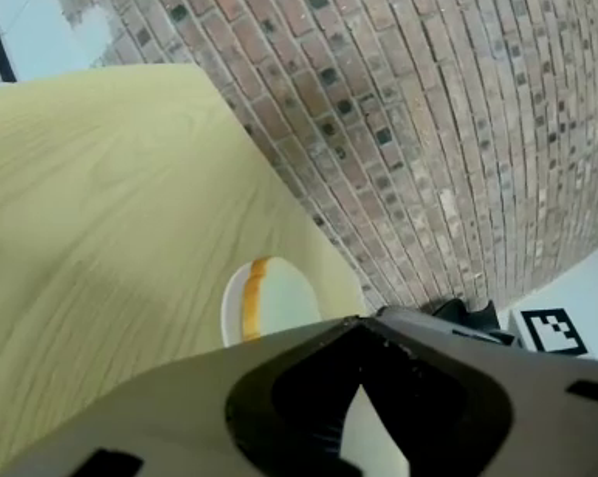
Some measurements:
Camera-to-spot at pixel (451, 135) range? Reply in plain English.
The camera is separated from the spot at pixel (451, 135) by 539 mm.
Camera-to-spot at pixel (217, 240) range? Reply in plain English.
The camera is separated from the spot at pixel (217, 240) by 261 mm.
Camera-to-spot at pixel (152, 107) range? Reply in plain English.
The camera is separated from the spot at pixel (152, 107) by 236 mm.
